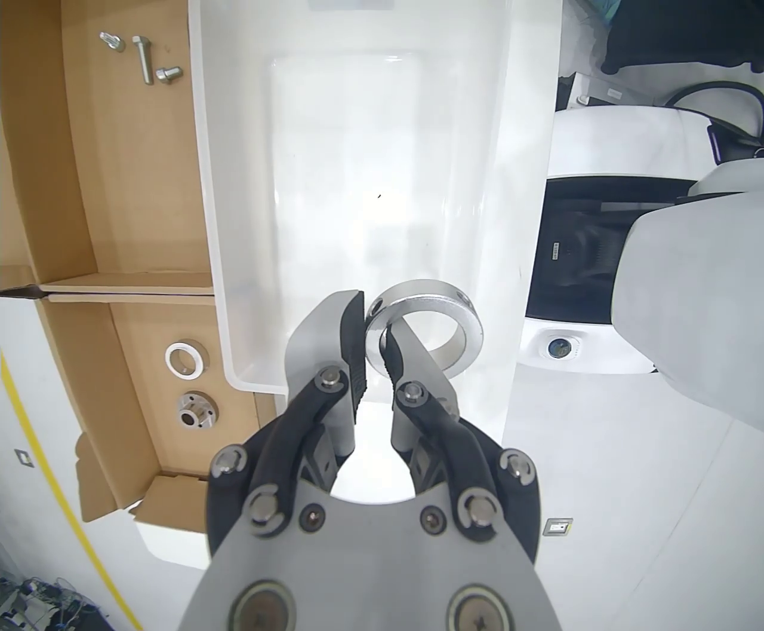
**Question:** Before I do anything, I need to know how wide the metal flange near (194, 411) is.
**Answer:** 4.8 cm

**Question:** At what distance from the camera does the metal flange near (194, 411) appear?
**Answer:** 35.7 cm

